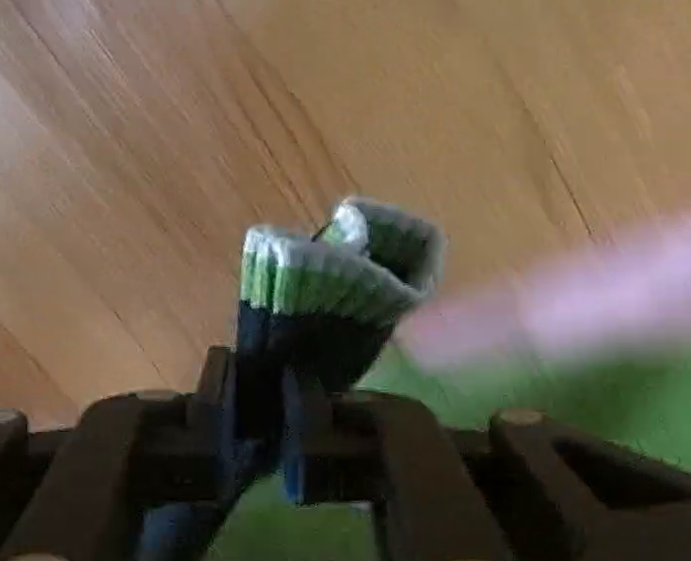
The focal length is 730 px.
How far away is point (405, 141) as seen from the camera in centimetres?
34.3

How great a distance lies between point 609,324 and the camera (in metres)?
0.266

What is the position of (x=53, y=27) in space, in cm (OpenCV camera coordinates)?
(-15.1, -13.1, 34.1)

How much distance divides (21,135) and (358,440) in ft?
1.194

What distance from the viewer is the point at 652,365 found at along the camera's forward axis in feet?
0.759

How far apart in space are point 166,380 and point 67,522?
0.421m

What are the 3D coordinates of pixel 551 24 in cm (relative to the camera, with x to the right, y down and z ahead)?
(9.1, -10.7, 29.1)

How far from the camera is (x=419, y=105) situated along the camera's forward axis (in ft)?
1.084

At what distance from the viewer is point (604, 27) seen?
283mm

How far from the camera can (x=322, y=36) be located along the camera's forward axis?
0.322 m

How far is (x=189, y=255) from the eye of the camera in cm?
41.2

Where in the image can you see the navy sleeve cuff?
[336, 292]

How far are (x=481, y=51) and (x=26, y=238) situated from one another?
30.1 cm

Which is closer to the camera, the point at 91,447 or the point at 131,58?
the point at 91,447

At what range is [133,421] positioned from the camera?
0.280 feet

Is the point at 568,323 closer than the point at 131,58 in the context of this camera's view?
Yes

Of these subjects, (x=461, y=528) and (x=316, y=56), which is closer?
(x=461, y=528)

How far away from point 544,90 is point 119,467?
0.919 feet
